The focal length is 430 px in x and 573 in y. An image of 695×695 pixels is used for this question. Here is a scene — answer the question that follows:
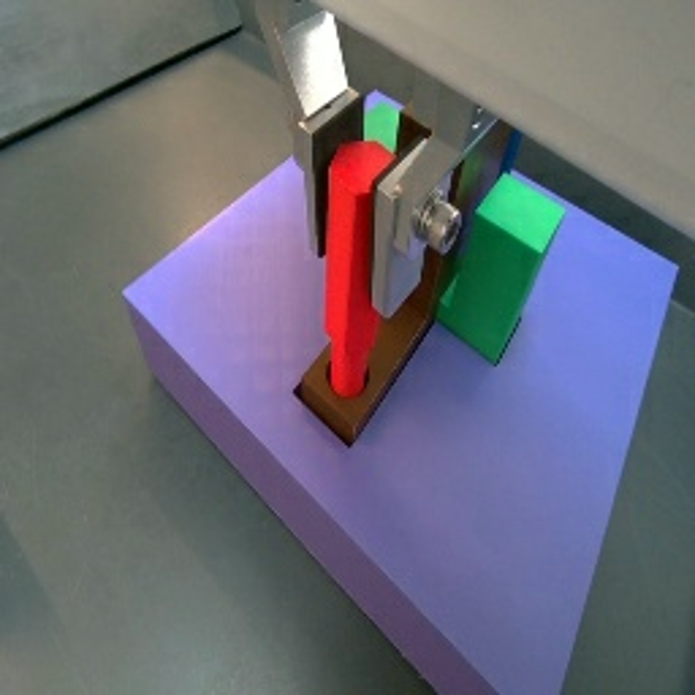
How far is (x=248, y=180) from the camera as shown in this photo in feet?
1.18

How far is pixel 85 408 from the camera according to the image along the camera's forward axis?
0.24 metres

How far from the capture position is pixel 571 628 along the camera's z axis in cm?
15.4

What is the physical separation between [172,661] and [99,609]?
0.04 meters

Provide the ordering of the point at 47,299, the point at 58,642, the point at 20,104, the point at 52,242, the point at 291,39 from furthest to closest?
the point at 20,104 > the point at 52,242 > the point at 47,299 > the point at 58,642 > the point at 291,39

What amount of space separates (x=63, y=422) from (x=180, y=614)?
0.11 m

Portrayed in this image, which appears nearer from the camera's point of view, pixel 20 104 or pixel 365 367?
pixel 365 367

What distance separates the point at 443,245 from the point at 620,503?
0.678ft

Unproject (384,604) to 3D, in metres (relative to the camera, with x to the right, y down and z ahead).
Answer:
(0.018, 0.080, 0.176)

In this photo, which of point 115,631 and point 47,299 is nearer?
point 115,631

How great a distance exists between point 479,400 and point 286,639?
0.404 feet

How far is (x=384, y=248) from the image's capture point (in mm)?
119

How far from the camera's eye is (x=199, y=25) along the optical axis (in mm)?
460

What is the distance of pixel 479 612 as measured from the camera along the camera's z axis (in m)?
0.15

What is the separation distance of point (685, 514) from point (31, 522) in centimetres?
35.4

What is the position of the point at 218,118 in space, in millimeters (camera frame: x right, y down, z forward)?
(-115, -164, 401)

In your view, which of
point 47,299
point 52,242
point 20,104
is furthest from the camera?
point 20,104

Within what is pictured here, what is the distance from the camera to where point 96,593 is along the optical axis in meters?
0.20

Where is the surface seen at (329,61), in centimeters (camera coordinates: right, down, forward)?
(-0.3, -6.1, 12.0)

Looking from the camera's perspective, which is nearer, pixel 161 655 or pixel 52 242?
pixel 161 655

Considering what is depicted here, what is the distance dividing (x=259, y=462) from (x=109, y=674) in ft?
0.30

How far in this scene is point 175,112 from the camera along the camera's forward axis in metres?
0.40

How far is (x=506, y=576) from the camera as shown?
16.2 centimetres
